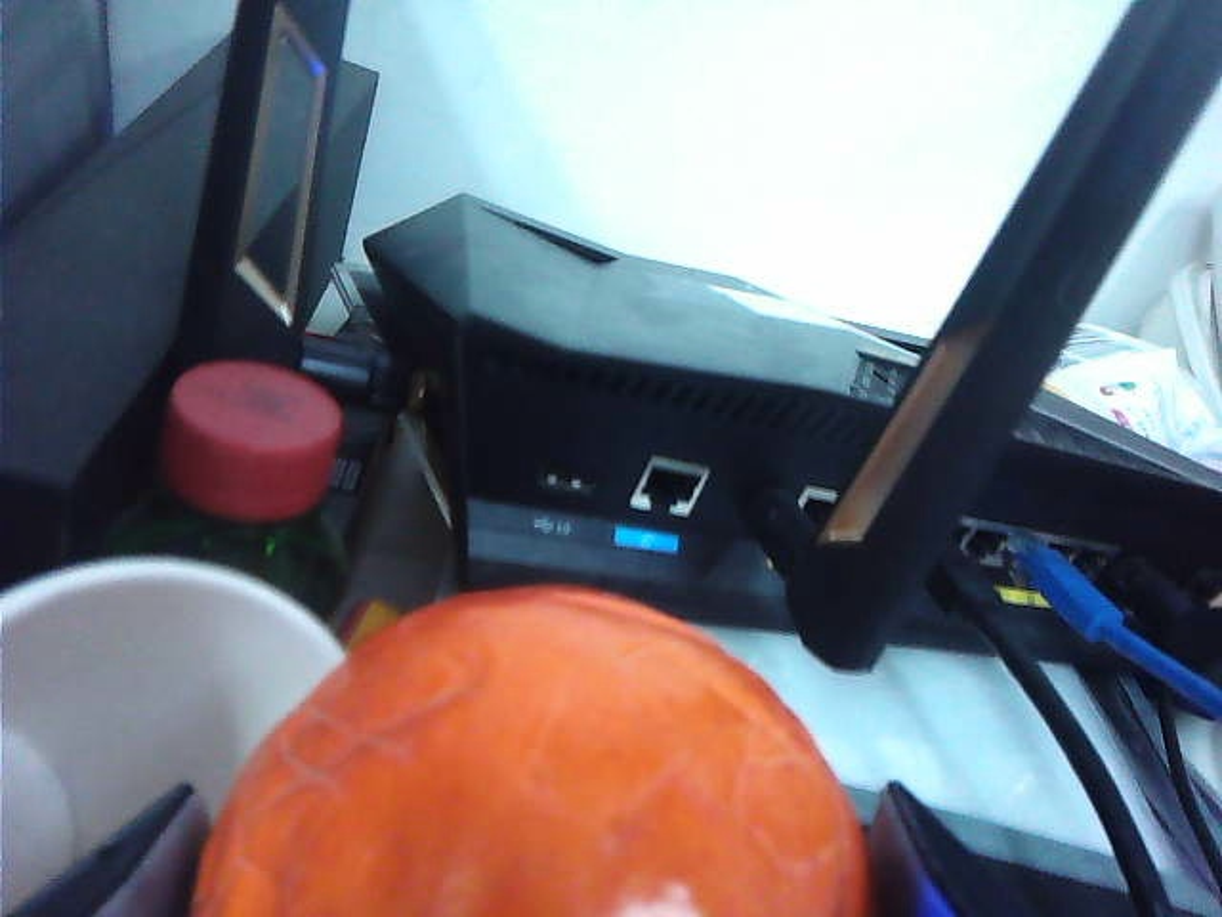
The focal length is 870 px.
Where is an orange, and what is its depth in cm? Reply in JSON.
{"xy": [535, 765], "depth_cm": 7.7}
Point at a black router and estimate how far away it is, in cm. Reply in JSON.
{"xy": [650, 419], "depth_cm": 18.4}
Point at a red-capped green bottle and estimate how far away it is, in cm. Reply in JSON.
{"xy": [249, 449], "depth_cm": 14.6}
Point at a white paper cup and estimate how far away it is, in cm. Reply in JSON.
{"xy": [115, 671], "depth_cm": 12.2}
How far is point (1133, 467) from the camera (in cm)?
23.6
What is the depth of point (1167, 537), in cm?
25.2
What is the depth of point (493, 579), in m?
0.179
